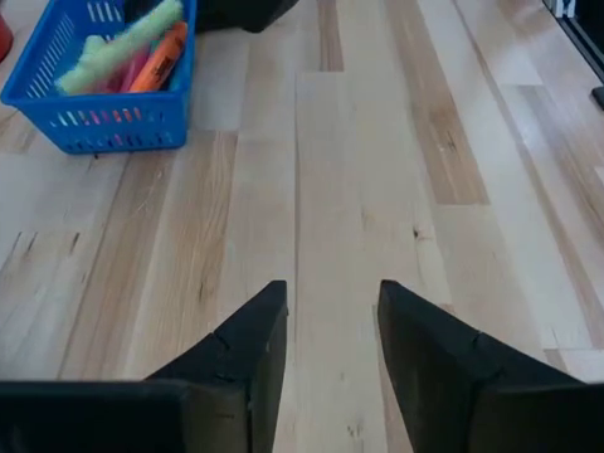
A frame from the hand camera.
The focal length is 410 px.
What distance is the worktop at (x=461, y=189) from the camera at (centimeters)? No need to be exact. 28
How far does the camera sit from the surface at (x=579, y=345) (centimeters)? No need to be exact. 22
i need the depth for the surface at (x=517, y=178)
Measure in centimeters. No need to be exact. 29
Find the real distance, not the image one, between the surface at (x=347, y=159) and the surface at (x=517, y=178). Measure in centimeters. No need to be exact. 12
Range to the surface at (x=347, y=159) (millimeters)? 299
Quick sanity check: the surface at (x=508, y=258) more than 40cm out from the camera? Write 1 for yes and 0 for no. 0
